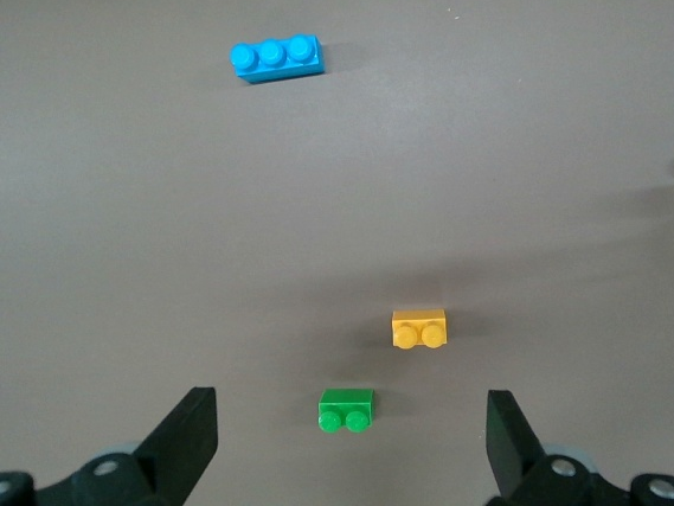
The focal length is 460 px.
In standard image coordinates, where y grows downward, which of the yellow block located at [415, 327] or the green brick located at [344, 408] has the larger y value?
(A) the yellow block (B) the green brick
B
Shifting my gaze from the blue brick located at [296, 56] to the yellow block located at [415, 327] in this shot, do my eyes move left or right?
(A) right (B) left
A
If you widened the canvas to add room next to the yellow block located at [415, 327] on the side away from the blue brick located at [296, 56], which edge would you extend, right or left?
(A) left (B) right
B
